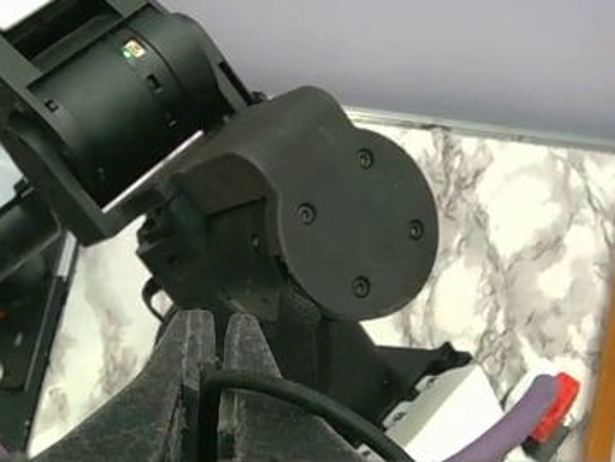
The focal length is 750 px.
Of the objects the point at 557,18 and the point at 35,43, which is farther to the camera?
the point at 557,18

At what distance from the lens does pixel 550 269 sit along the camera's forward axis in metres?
0.729

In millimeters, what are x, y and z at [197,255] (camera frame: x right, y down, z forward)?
(-39, 9, 259)

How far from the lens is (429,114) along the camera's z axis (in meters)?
0.858

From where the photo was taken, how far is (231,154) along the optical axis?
0.693 ft

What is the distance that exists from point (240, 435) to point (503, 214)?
2.305ft

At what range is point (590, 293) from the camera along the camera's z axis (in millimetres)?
721

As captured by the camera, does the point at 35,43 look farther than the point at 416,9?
No

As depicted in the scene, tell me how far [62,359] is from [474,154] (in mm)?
457

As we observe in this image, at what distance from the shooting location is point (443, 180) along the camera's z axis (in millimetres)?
770

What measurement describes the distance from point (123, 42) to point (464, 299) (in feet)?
1.642

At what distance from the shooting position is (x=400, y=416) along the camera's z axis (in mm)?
269

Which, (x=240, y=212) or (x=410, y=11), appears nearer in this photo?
(x=240, y=212)

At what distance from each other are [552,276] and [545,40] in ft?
0.769

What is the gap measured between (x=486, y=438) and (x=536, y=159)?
626 mm

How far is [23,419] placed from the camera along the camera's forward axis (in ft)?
1.930

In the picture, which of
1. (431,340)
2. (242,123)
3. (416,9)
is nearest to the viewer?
(242,123)

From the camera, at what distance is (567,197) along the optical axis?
77.7 cm

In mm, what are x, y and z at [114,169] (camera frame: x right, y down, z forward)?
(-68, -22, 260)

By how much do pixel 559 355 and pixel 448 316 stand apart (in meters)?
0.102

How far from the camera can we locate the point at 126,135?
26.0 centimetres

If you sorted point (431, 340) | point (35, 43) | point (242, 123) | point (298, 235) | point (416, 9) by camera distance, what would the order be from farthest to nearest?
point (416, 9) > point (431, 340) > point (35, 43) > point (242, 123) > point (298, 235)

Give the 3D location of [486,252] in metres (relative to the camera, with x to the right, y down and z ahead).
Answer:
(0.170, 0.021, 0.730)
